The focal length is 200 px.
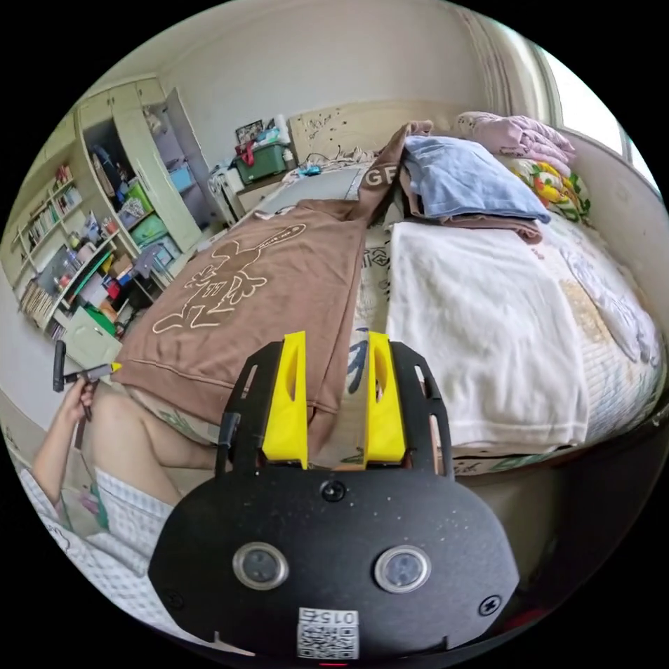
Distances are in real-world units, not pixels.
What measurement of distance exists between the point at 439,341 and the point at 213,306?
46.7 cm

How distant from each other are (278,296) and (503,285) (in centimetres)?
40.8

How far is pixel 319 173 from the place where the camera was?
1466 mm

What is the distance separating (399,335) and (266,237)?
571 millimetres

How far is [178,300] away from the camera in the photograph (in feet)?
1.62

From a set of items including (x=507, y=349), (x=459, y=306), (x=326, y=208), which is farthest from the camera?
(x=326, y=208)

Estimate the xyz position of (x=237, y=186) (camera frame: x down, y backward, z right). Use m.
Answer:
(-1.784, -1.848, -1.156)

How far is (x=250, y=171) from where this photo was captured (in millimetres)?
1777

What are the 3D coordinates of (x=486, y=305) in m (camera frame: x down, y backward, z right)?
(-0.044, -0.238, 0.220)

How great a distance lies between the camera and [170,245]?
2.00 m

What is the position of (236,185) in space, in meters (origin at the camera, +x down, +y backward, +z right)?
(-1.791, -1.841, -1.164)

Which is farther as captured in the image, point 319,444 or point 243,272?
point 243,272

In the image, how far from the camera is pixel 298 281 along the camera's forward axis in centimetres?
40.2

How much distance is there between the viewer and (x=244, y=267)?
50.7cm

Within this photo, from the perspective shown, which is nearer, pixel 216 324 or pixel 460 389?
pixel 460 389

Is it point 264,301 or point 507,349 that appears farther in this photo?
point 264,301

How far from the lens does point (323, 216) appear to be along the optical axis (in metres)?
0.59

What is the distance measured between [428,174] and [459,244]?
0.20 m

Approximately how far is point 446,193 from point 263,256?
489 mm

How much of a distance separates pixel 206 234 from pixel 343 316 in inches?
131.57

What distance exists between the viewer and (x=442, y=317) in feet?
0.85

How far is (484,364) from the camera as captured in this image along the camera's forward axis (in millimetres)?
202

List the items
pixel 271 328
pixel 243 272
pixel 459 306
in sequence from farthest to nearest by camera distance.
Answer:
pixel 243 272 → pixel 271 328 → pixel 459 306
